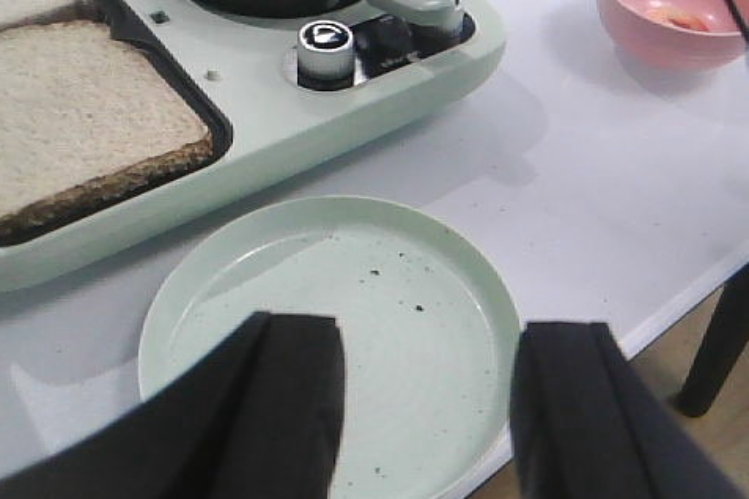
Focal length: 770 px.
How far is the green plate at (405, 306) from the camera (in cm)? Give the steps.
Actual span ≈ 18.3 cm
Edge pixels: (198, 244), (493, 448)
Apparent span = sqrt((493 - 198)^2 + (448 - 244)^2) = 359 px
Distance from the camera = focal length * actual span / apparent span = 770 * 18.3 / 359 = 39.3 cm
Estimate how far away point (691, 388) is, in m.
1.206
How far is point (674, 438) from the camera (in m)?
0.087
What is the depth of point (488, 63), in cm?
49.6
